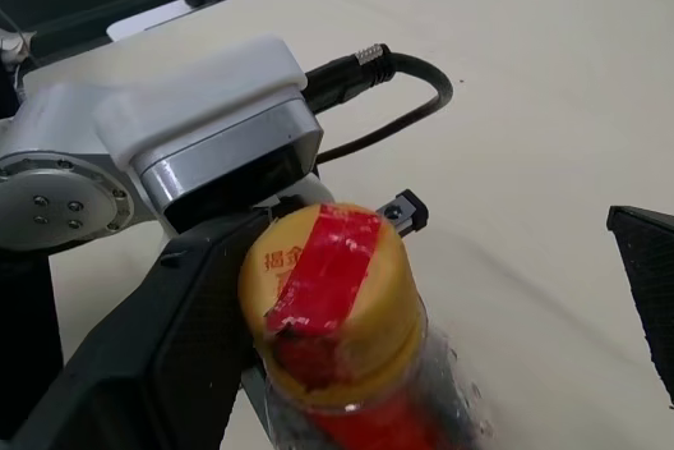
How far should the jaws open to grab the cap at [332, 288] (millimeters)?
28
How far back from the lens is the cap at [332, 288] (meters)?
0.081
